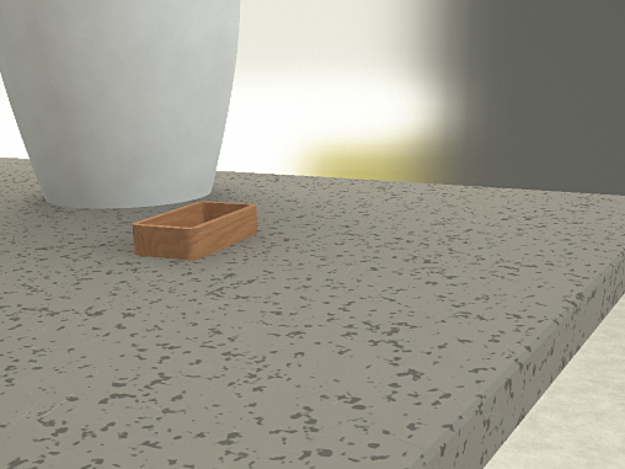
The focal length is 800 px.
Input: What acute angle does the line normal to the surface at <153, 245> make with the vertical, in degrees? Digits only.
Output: 90
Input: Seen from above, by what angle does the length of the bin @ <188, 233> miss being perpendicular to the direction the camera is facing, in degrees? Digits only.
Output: 68
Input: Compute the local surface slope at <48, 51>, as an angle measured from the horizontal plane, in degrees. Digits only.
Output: 83
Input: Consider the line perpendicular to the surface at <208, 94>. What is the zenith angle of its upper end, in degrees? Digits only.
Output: 78
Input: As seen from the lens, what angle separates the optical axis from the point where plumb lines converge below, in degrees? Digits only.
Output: 78
